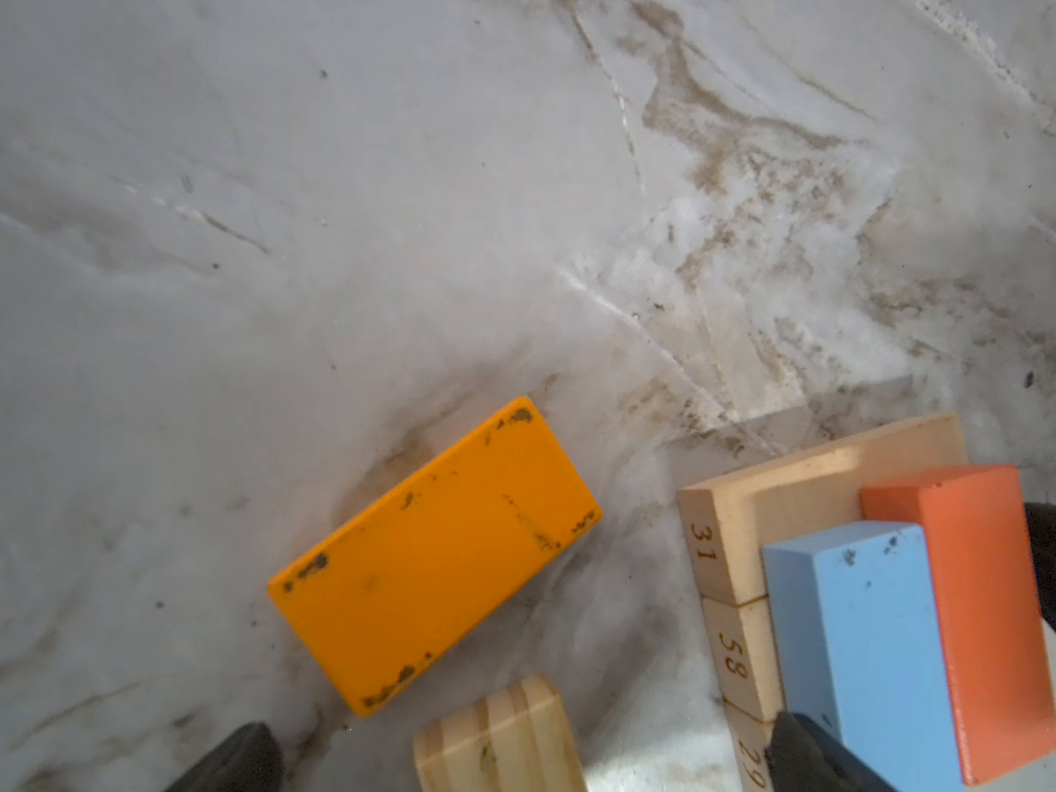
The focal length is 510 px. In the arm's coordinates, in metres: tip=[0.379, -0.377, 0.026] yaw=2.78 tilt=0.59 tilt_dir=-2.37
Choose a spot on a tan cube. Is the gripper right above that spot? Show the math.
Tan cube: at (506, 787)
Spot straight below the gripper: (518, 749)
Error right in the image ≈ -0.002 m
Error up in the image ≈ -0.006 m
Image right, in the arm's axes = (cos(yaw), sin(yaw)) = (cos(2.78), sin(2.78)) = (-0.935, 0.354)
Image up, in the arm's axes = (-sin(yaw), cos(yaw)) = (-0.354, -0.935)
Move = error right × image right + error up × image up = -0.002 × (-0.935, 0.354) + (-0.006) × (-0.354, -0.935) = (0.004, 0.005) m
Target = tip + move = (0.379, -0.377) + (0.004, 0.005) = (0.383, -0.372) m
Distance to move = √(0.004² + 0.005²) = 0.006 m
Lined up (within 0.02 m)? 0.006 < 0.02, so yes
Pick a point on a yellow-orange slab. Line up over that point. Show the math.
Yellow-orange slab: at (435, 552)
Spot straight below the gripper: (518, 749)
Error right in the image ≈ -0.016 m
Error up in the image ≈ 0.036 m
Image right, in the arm's axes = (cos(yaw), sin(yaw)) = (cos(2.78), sin(2.78)) = (-0.935, 0.354)
Image up, in the arm's axes = (-sin(yaw), cos(yaw)) = (-0.354, -0.935)
Move = error right × image right + error up × image up = -0.016 × (-0.935, 0.354) + 0.036 × (-0.354, -0.935) = (0.002, -0.039) m
Target = tip + move = (0.379, -0.377) + (0.002, -0.039) = (0.381, -0.416) m
Distance to move = √(0.002² + (-0.039)²) = 0.039 m
Lined up already (within 0.02 m)? 0.039 ≥ 0.02, so no
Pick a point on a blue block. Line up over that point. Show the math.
Blue block: at (865, 653)
Spot straight below the gripper: (518, 749)
Error right in the image ≈ 0.067 m
Error up in the image ≈ 0.016 m
Image right, in the arm's axes = (cos(yaw), sin(yaw)) = (cos(2.78), sin(2.78)) = (-0.935, 0.354)
Image up, in the arm's axes = (-sin(yaw), cos(yaw)) = (-0.354, -0.935)
Move = error right × image right + error up × image up = 0.067 × (-0.935, 0.354) + 0.016 × (-0.354, -0.935) = (-0.068, 0.009) m
Target = tip + move = (0.379, -0.377) + (-0.068, 0.009) = (0.311, -0.368) m
Distance to move = √((-0.068)² + 0.009²) = 0.069 m
Lined up already (within 0.02 m)? 0.069 ≥ 0.02, so no
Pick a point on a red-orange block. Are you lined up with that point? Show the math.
Red-orange block: at (981, 614)
Spot straight below the gripper: (518, 749)
Error right in the image ≈ 0.098 m
Error up in the image ≈ 0.021 m
Image right, in the arm's axes = (cos(yaw), sin(yaw)) = (cos(2.78), sin(2.78)) = (-0.935, 0.354)
Image up, in the arm's axes = (-sin(yaw), cos(yaw)) = (-0.354, -0.935)
Move = error right × image right + error up × image up = 0.098 × (-0.935, 0.354) + 0.021 × (-0.354, -0.935) = (-0.099, 0.015) m
Target = tip + move = (0.379, -0.377) + (-0.099, 0.015) = (0.280, -0.362) m
Distance to move = √((-0.099)² + 0.015²) = 0.100 m
Lined up (within 0.02 m)? 0.100 ≥ 0.02, so no
